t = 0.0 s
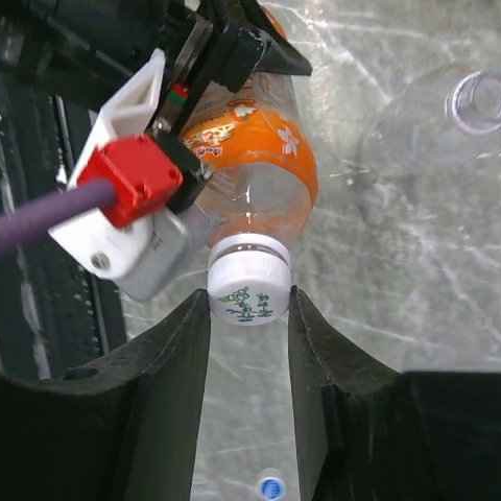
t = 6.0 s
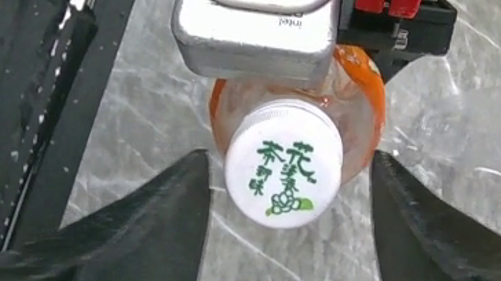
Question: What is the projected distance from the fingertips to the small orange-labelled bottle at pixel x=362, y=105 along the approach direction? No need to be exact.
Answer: Approx. 0.03 meters.

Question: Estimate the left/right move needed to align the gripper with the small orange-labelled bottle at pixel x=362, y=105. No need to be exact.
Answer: Estimate: 0.02 meters to the right.

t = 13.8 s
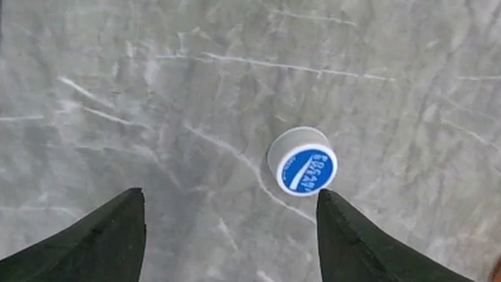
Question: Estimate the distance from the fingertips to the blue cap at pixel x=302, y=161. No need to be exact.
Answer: About 0.08 meters from the blue cap at pixel x=302, y=161.

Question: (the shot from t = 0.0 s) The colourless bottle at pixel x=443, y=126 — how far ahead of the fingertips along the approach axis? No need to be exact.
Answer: 0.12 meters from the fingertips.

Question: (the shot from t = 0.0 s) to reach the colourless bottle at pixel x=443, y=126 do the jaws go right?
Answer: Yes.

